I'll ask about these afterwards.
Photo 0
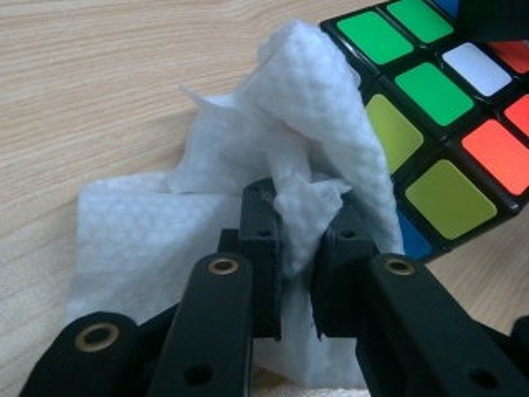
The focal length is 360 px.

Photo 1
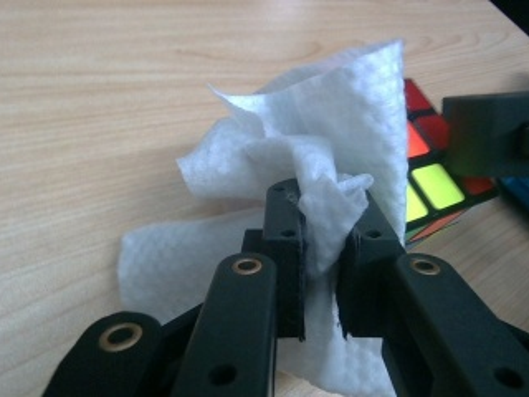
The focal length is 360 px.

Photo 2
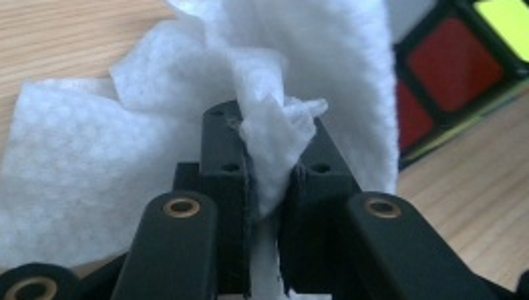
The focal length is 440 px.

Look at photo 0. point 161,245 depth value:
0.091 m
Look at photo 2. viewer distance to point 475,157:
0.151 m
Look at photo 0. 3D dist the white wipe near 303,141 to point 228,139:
0.022 m
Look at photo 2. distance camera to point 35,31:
0.111 m
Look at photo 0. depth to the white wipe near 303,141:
0.087 m
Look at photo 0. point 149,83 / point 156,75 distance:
0.005 m
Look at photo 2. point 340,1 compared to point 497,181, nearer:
point 340,1
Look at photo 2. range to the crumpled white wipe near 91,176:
0.087 m
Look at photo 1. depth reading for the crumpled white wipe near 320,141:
0.085 m
